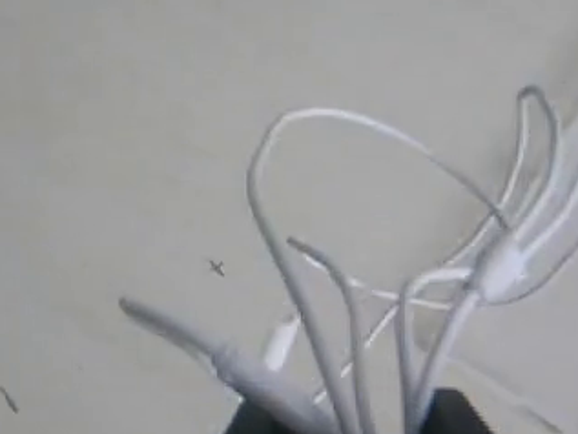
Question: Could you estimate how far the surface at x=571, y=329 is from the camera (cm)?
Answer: 39 centimeters

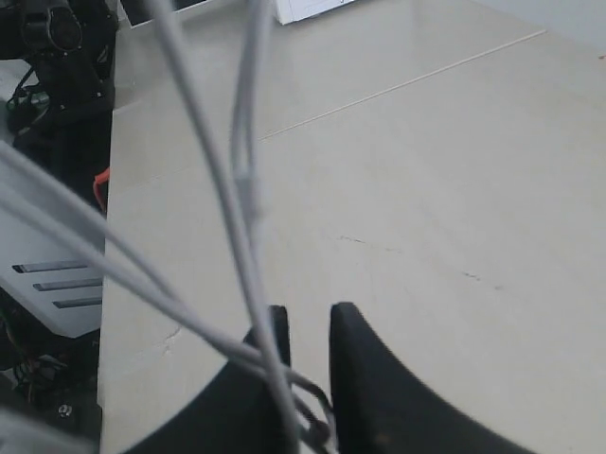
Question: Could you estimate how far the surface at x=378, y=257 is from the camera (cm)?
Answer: 47 centimeters

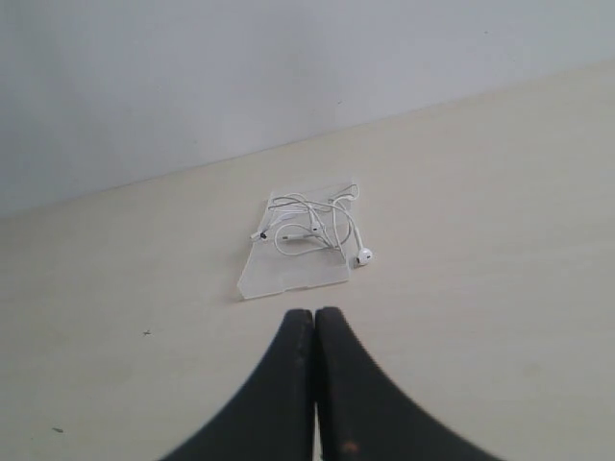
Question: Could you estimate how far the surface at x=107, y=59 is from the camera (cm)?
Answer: 70 centimeters

